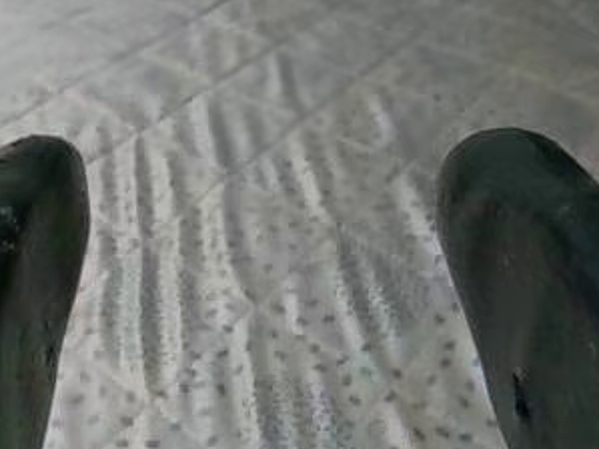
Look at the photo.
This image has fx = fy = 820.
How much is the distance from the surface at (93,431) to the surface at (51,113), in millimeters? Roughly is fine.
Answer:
315 millimetres
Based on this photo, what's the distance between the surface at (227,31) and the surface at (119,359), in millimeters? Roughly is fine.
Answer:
404 millimetres
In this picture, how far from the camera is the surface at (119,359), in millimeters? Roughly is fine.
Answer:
499 millimetres
